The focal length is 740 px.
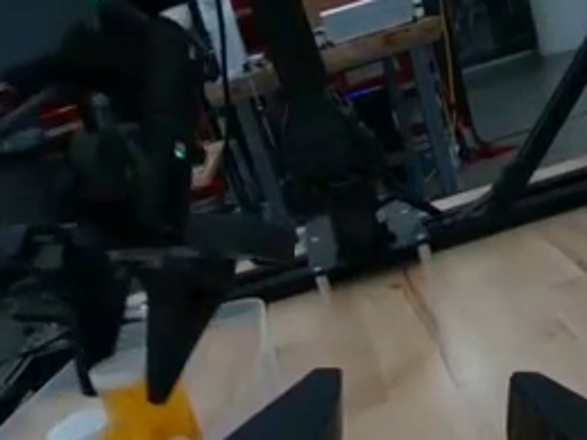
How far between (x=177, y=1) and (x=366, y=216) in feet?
1.194

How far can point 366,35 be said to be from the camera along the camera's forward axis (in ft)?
7.469

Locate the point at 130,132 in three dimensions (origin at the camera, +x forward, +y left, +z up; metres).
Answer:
(0.407, 0.085, 0.045)

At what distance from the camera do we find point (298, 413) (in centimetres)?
8.6

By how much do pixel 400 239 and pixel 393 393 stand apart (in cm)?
27.5

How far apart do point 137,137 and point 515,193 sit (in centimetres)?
47.7

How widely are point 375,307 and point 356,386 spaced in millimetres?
149

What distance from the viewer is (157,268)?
392mm

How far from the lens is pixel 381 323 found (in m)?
0.635

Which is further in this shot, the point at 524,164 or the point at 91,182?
the point at 524,164

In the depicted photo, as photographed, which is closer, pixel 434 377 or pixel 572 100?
pixel 434 377

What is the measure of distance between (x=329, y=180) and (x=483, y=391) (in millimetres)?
313

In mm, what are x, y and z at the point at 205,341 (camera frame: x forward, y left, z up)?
(703, 82, -116)

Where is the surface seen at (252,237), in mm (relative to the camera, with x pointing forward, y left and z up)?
(384, 20, -9)

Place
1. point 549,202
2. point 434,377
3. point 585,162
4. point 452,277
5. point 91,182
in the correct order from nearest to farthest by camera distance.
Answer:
1. point 91,182
2. point 434,377
3. point 452,277
4. point 549,202
5. point 585,162

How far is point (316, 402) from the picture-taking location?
9.0 centimetres

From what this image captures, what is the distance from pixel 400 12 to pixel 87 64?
2.186 metres

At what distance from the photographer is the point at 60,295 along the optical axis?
0.420 metres

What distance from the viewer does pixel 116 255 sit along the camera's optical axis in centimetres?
41.3

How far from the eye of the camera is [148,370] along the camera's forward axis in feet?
1.325

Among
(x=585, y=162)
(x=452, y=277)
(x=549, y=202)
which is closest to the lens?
(x=452, y=277)

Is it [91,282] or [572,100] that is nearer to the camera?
[91,282]

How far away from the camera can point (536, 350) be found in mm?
500
